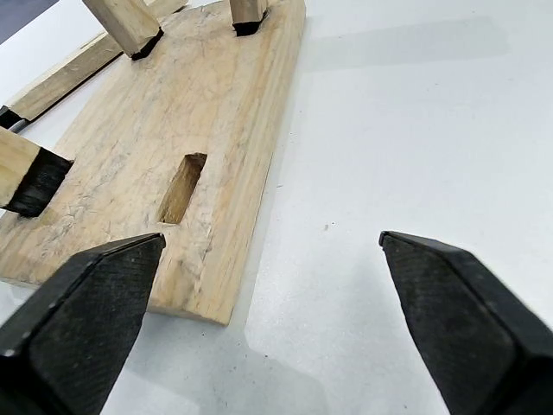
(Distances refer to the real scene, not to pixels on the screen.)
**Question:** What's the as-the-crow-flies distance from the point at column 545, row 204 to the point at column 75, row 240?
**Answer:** I get 8 inches.

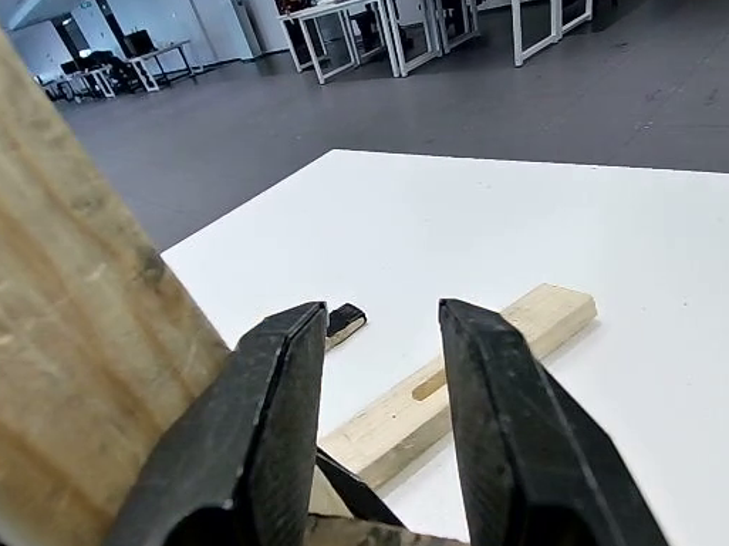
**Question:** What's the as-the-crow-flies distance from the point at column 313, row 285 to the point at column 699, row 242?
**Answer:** I get 12 inches.

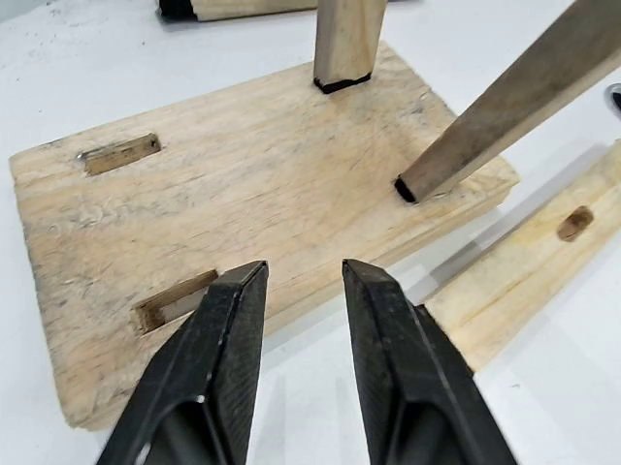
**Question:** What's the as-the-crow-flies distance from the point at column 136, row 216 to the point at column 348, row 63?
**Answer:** I get 6 inches.

